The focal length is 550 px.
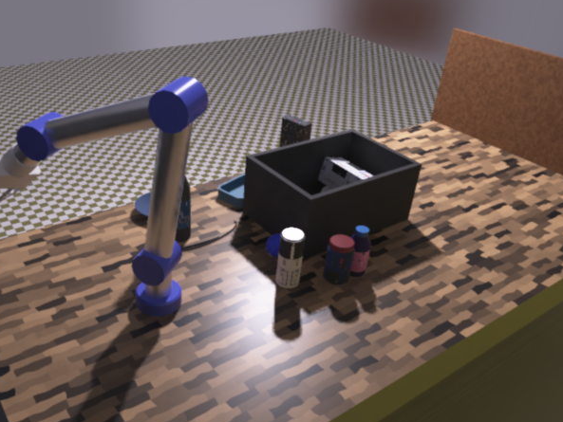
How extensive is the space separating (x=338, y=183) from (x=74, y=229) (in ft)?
2.346

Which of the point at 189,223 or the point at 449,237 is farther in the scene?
the point at 449,237

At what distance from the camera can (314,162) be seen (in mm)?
1585

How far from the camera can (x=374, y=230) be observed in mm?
1481

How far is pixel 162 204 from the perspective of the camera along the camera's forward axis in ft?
3.281

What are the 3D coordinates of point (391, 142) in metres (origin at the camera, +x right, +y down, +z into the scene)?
(0.392, -0.244, 2.013)

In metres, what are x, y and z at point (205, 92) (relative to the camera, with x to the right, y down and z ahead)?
(-0.129, -0.201, 0.937)

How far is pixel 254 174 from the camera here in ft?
4.647

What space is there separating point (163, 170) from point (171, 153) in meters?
0.038

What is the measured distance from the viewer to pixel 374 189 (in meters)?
1.393

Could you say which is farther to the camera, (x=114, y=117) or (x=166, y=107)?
(x=114, y=117)

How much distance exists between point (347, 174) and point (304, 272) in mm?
353

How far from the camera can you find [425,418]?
476 mm

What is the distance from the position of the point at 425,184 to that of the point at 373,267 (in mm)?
514

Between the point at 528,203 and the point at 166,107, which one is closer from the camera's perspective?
the point at 166,107

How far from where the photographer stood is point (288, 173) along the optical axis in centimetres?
153.7

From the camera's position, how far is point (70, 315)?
1.106 metres
